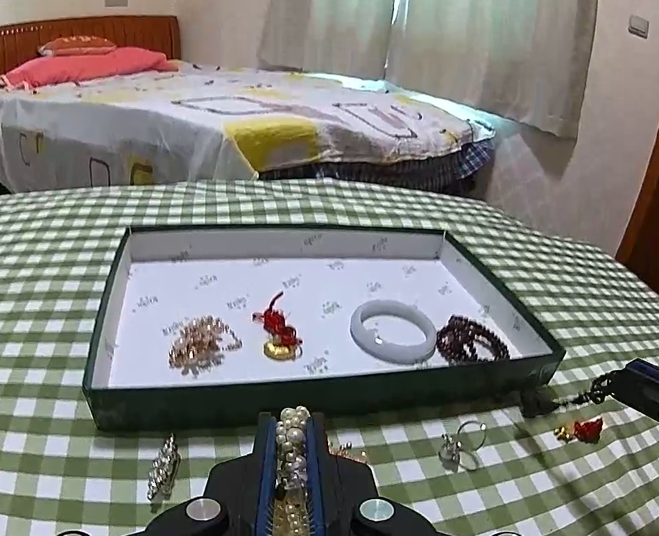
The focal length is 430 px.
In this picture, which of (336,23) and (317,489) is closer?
(317,489)

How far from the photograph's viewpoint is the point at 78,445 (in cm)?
19.1

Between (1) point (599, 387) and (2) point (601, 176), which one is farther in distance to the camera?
(2) point (601, 176)

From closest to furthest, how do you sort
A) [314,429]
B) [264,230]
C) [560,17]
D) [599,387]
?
[314,429] < [599,387] < [264,230] < [560,17]

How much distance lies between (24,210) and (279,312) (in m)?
0.379

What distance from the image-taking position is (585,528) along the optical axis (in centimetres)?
18.4

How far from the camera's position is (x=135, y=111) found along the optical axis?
2.425 ft

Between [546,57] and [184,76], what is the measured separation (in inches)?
60.30

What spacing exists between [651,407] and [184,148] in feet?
2.328

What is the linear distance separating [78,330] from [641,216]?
1906 mm

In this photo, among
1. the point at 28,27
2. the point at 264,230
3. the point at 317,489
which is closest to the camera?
the point at 317,489

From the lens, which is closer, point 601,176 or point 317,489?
point 317,489

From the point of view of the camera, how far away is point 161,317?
30.3 centimetres

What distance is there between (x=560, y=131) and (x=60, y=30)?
259.3 centimetres

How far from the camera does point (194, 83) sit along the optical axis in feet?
4.295

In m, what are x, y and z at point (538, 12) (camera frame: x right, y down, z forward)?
(0.849, -1.046, 1.342)

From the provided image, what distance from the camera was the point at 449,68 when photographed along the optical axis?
164.9 cm

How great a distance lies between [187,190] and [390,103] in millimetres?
1113

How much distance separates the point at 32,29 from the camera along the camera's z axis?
1681 millimetres

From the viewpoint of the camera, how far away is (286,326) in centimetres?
30.1

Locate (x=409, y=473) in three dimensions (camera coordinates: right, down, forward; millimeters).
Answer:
(47, 113, 216)

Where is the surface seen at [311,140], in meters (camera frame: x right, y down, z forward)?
(-0.031, -0.239, 0.779)

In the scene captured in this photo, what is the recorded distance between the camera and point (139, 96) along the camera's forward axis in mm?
930
